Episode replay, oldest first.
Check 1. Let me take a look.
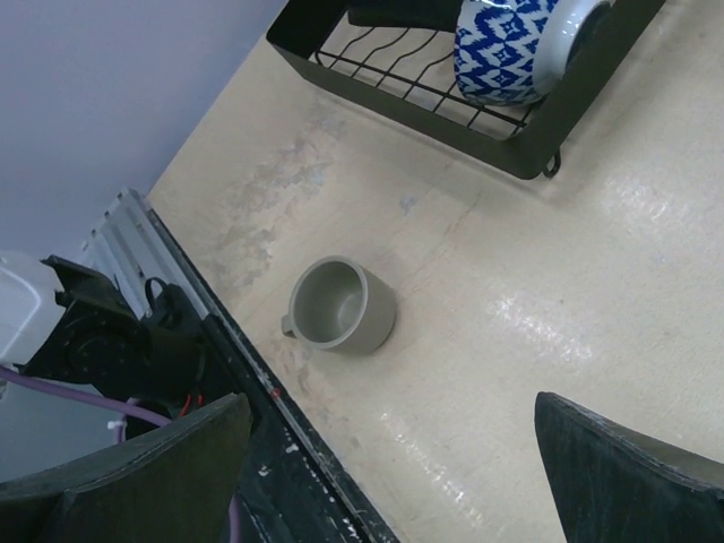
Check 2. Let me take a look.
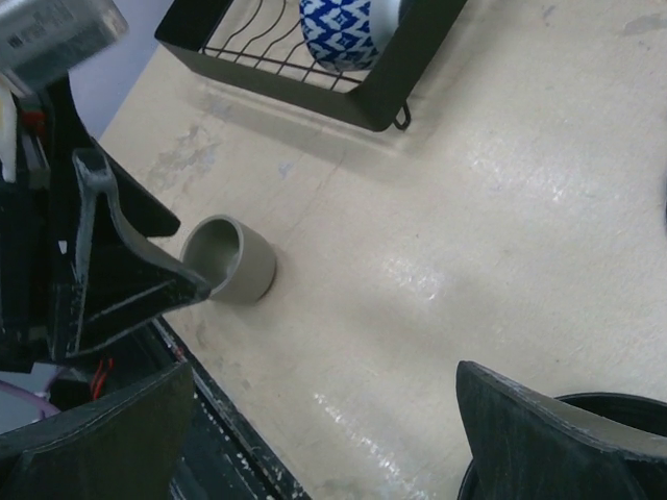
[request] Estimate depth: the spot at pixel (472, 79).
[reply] 13.2 inches
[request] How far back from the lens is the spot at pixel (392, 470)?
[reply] 10.9 inches
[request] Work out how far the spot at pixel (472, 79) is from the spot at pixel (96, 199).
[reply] 10.9 inches
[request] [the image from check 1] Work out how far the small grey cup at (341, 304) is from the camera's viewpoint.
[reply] 15.1 inches
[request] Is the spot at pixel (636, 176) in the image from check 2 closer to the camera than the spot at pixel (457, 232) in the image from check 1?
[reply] Yes
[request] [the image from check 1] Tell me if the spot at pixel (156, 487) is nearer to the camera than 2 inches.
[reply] No
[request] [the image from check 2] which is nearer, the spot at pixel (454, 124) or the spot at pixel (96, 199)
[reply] The spot at pixel (96, 199)
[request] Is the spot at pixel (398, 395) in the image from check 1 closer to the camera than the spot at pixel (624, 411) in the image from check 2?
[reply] No
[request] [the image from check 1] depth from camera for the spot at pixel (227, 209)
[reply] 20.7 inches
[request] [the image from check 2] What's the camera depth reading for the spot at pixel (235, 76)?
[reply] 16.2 inches
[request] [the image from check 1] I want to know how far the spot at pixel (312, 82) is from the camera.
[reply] 18.5 inches
